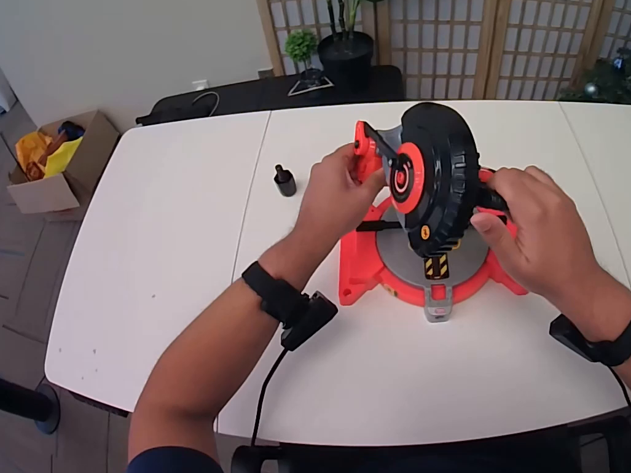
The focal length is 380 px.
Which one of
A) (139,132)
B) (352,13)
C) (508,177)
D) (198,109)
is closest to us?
(508,177)

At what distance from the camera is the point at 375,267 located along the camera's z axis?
1.583ft

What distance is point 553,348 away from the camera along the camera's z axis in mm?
413

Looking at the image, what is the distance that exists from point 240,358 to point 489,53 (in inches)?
49.75

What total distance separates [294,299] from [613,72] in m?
1.216

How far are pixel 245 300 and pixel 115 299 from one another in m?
0.366

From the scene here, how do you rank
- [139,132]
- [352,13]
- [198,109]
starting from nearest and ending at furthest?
[139,132] < [352,13] < [198,109]

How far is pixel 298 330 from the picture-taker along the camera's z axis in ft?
1.286

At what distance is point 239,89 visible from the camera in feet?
4.249

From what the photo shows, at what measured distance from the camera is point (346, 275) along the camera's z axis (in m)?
0.495

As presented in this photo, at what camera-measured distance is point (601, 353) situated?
262mm

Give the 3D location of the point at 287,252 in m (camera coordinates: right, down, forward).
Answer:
(-0.027, 0.015, 0.364)

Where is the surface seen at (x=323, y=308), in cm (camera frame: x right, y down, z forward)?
(0.6, 7.7, 40.1)

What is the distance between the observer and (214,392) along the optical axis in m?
0.332

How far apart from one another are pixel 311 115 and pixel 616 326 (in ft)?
2.075

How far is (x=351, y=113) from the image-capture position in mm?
712

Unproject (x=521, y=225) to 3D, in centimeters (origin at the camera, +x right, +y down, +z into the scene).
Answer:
(15.7, -0.6, 25.8)

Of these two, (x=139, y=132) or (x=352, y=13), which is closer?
(x=139, y=132)

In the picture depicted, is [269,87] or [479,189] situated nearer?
[479,189]

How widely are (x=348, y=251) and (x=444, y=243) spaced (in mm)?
224

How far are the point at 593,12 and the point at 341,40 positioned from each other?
0.904 metres

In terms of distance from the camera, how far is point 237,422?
1.497 ft
